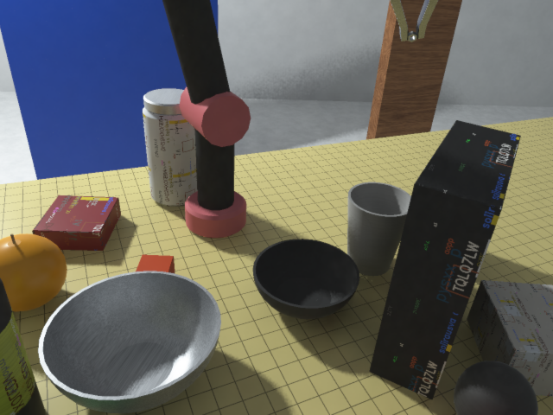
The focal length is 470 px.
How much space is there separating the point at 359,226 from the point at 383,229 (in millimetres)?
29

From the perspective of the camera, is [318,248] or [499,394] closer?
[499,394]

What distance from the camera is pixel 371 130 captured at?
7.452 feet

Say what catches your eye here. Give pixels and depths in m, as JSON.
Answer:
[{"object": "jar", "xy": [168, 148], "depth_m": 0.624}, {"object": "box", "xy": [79, 222], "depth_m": 0.586}, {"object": "bowl", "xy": [305, 277], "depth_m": 0.553}]

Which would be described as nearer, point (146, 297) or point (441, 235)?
point (441, 235)

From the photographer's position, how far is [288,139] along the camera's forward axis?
2941mm

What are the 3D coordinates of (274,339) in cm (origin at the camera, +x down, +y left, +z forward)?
(13.5, 0.2, 47.7)

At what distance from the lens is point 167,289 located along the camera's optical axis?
0.47m

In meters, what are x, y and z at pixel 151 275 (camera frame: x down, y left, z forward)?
(0.067, 0.123, 0.471)

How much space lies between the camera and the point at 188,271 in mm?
560

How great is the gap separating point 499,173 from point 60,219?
500mm

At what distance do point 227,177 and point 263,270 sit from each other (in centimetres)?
13.4

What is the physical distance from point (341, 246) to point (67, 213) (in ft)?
1.15

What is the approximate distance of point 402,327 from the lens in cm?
40.1

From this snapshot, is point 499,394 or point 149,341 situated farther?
point 149,341

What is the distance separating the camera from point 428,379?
0.41m

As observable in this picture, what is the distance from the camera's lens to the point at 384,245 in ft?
1.76

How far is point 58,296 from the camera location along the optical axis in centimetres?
51.6
